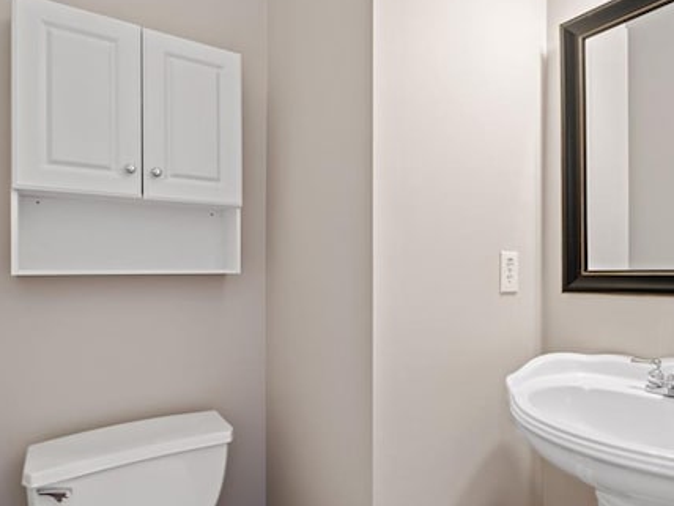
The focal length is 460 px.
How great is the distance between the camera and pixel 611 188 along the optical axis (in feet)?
4.16

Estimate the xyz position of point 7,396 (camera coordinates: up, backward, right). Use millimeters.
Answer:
(-391, -1327, -889)

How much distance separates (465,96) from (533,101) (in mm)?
303

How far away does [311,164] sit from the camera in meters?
1.41

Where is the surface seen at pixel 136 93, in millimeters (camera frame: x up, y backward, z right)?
(440, -1347, -550)

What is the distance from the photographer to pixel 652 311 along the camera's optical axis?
1.16 m

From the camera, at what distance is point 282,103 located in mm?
1596

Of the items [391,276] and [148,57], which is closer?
[391,276]

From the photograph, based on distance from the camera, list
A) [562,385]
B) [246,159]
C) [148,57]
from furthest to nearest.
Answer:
[246,159]
[148,57]
[562,385]

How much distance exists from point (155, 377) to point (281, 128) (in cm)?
91

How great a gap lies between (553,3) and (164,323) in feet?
5.22

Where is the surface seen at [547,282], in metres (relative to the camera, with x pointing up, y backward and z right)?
(-0.10, -1.43, 0.67)

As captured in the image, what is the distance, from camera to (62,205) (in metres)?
1.37

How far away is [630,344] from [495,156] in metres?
0.64

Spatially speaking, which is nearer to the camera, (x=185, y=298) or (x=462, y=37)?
(x=462, y=37)

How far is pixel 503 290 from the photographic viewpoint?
4.37 feet

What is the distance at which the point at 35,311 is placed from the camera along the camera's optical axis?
1365 millimetres

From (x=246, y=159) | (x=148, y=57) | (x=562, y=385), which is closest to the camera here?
(x=562, y=385)

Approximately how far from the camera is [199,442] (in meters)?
1.31

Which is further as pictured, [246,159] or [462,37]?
[246,159]

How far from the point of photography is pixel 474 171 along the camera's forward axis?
1274 millimetres

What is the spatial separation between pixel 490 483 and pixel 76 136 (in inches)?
57.9

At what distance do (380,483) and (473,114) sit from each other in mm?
993
